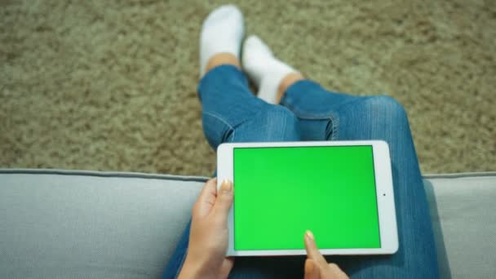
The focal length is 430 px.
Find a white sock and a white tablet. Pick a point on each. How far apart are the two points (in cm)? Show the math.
White sock: at (221, 33), depth ≈ 73.3 cm
White tablet: at (310, 197), depth ≈ 51.7 cm
Offset in the image plane ≈ 27.7 cm
Depth offset = 73.3 − 51.7 = 21.6 cm
Distance = √(offset in the image plane² + depth offset²) = √(27.7² + 21.6²) = 35.1 cm
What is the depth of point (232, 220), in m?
0.51
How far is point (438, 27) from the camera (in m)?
0.76
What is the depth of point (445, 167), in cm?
71.1
